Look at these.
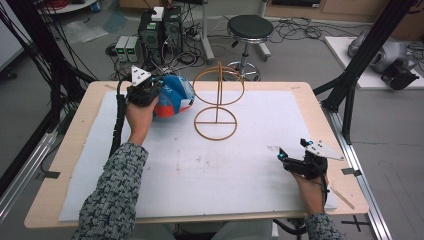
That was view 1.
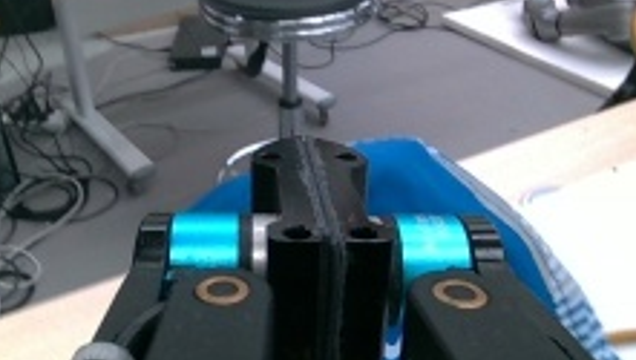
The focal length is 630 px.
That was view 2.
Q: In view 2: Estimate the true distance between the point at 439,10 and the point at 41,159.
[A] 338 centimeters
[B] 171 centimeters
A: B
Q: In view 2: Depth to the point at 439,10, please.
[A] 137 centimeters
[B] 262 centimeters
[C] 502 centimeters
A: B
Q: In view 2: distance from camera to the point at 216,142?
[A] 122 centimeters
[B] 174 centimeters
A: B
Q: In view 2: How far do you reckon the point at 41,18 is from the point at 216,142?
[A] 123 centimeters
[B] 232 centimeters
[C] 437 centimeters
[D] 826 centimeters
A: A
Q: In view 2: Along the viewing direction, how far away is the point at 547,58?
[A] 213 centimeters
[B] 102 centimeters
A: A
